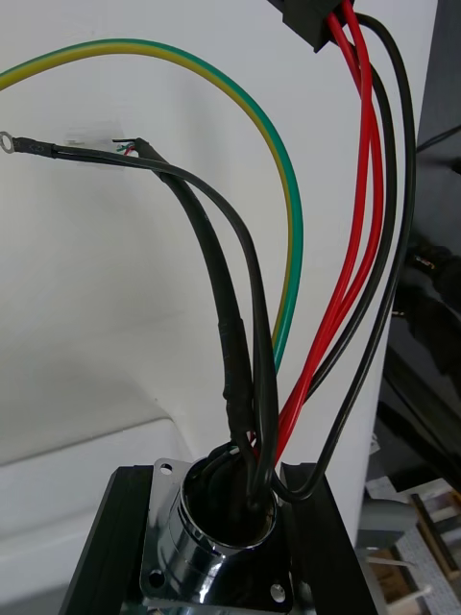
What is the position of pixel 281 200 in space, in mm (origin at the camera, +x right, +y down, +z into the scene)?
(38, -73, 261)

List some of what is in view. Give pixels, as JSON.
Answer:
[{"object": "small black plug", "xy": [312, 19]}]

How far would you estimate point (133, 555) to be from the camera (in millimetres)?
74

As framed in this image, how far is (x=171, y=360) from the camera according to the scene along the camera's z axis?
0.319 m

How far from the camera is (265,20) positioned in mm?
203

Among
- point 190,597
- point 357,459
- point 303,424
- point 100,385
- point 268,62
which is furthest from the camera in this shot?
point 357,459

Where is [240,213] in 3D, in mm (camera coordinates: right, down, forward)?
(9, -64, 260)

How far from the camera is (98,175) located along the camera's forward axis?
0.227 m

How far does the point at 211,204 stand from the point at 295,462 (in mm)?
338

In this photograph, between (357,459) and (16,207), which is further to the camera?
(357,459)

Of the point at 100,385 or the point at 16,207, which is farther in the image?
the point at 100,385

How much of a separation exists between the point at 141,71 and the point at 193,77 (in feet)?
0.094

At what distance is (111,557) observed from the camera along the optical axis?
73mm

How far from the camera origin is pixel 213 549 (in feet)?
0.244

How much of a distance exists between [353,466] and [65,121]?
0.491 m

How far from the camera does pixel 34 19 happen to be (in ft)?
0.599

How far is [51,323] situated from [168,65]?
0.617 feet

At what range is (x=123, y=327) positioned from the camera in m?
0.291
